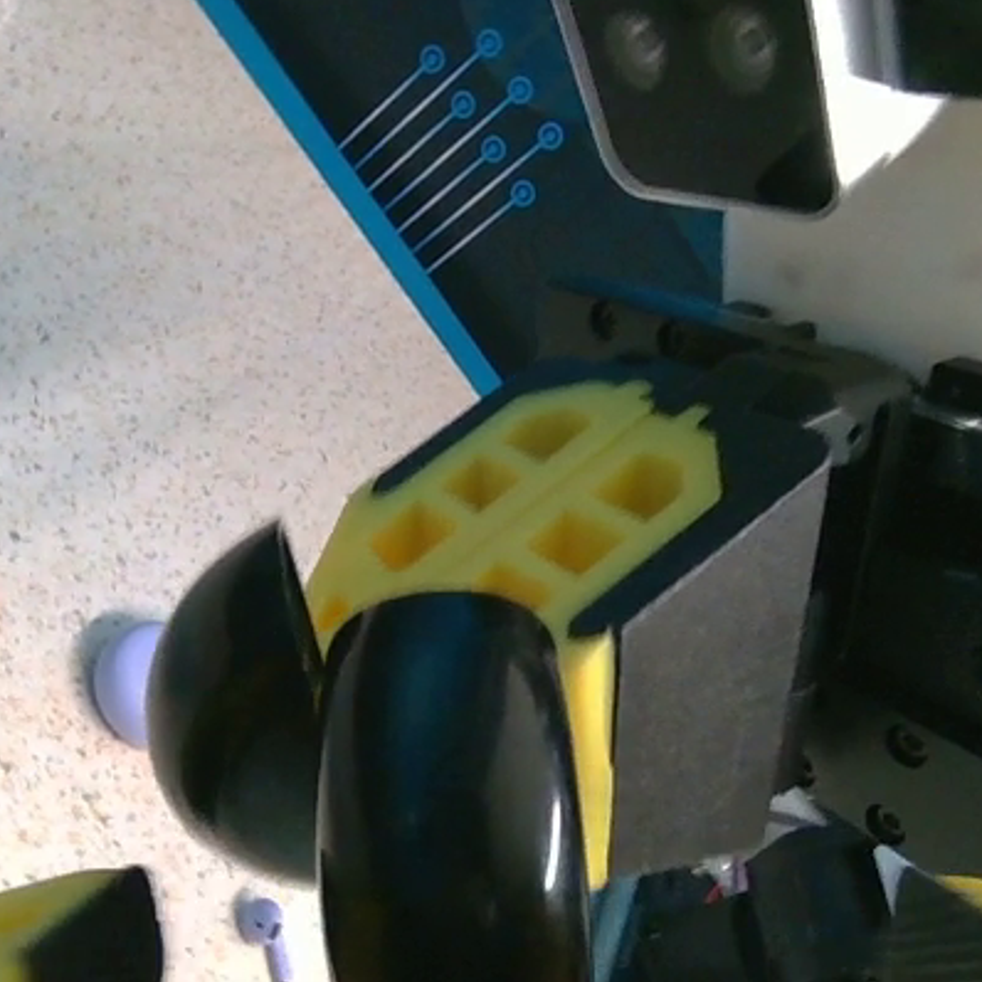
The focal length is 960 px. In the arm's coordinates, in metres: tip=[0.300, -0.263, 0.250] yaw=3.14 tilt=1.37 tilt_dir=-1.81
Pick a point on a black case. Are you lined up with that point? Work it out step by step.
Black case: at (450, 896)
Going straight down, the gripper lands: left of the picture
Gap right in the picture ≈ -0.024 m, after correcting for the viewing angle (in raw pixels, the point is right of the landing spot)
Gap up in the picture ≈ -0.012 m
Picture right, in the arm's axes = (cos(yaw), sin(yaw)) = (cos(3.14), sin(3.14)) = (-1.000, 0.002)
Picture up, in the arm's axes = (-sin(yaw), cos(yaw)) = (-0.002, -1.000)
Move = gap right × picture right + gap up × picture up = -0.024 × (-1.000, 0.002) + (-0.012) × (-0.002, -1.000) = (0.024, 0.012) m
New position = tip + move = (0.300, -0.263) + (0.024, 0.012) = (0.324, -0.251) m
Length of the move = √(0.024² + 0.012²) = 0.027 m
Lined up (within 0.02 m)? 0.027 ≥ 0.02, so no
